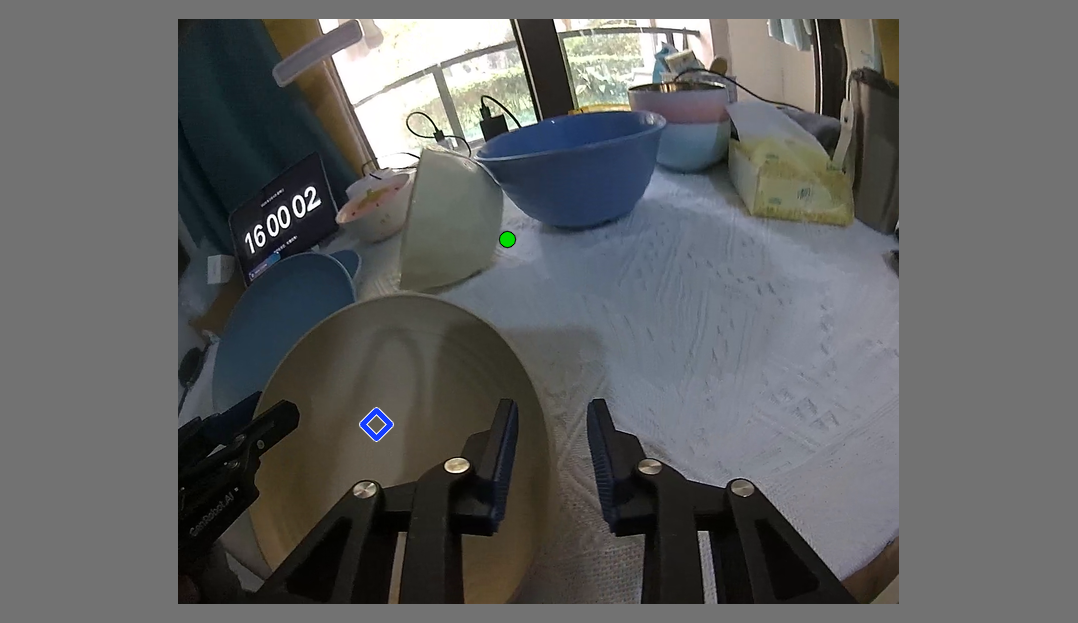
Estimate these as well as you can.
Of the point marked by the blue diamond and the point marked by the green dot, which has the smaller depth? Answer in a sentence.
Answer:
The point marked by the blue diamond is closer.
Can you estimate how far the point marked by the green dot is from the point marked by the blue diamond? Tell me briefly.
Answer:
Looks like 19.6 cm.
